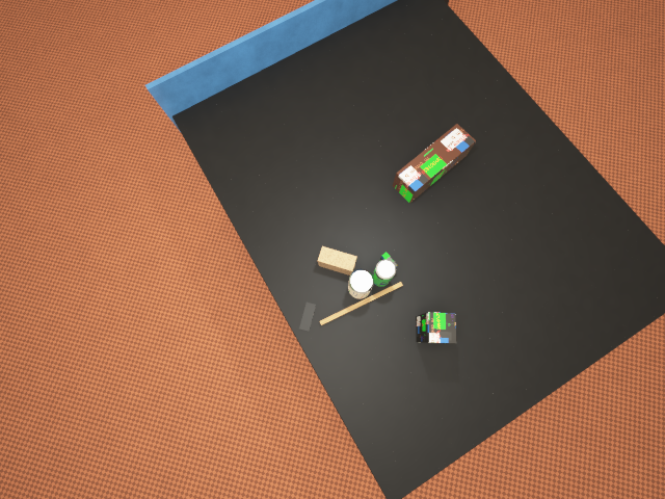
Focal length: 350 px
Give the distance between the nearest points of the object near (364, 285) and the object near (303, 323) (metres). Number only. 0.103
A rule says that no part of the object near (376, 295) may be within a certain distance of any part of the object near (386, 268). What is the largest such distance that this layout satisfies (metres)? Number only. 0.010
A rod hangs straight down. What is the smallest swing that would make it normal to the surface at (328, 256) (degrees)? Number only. 0
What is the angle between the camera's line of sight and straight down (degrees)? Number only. 15
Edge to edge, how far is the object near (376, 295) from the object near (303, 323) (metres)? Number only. 0.023
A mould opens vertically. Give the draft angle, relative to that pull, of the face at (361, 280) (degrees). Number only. 90
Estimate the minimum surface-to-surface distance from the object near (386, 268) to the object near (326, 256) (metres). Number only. 0.057
